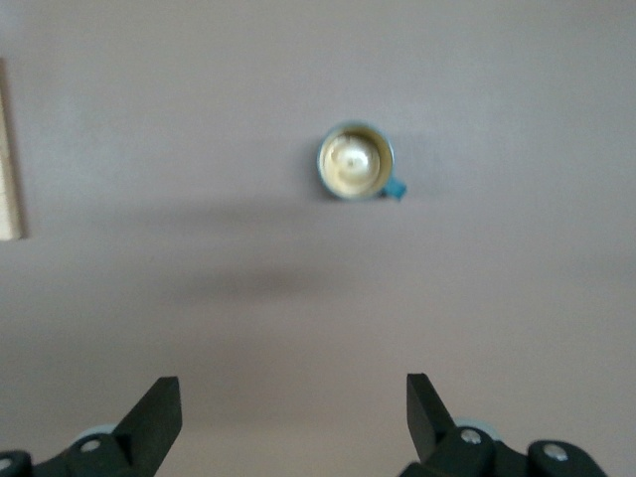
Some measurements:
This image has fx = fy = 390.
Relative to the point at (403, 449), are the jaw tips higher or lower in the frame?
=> Higher.
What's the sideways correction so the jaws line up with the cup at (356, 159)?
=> 60 mm right.
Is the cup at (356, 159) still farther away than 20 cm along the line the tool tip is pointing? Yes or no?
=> Yes.
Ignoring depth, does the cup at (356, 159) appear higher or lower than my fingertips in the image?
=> Higher.
